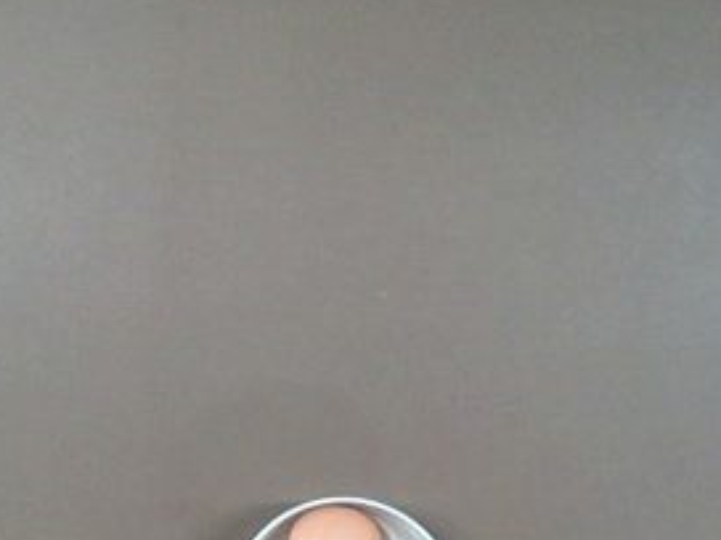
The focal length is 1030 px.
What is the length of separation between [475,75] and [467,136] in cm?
3.3

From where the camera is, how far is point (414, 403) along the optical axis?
567 millimetres

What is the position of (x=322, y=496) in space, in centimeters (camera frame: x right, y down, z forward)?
(-2.1, 12.6, 55.9)

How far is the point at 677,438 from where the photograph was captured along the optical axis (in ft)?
1.892

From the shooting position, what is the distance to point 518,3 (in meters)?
0.587

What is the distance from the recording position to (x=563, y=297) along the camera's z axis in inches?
22.74

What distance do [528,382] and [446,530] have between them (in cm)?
9.3

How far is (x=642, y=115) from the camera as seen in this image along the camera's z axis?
588 millimetres

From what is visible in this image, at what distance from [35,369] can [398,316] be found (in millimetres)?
203

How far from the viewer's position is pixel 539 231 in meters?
0.579

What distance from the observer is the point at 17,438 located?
0.548 m

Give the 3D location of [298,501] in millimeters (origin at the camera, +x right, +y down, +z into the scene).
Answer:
(-34, 129, 558)

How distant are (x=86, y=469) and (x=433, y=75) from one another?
28.8 cm

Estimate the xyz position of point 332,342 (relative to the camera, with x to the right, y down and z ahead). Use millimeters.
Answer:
(-16, 41, 566)

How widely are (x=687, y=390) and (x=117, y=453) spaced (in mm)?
315

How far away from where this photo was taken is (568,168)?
22.95 inches

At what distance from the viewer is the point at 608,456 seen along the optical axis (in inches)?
22.56

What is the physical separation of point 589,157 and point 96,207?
0.270 meters
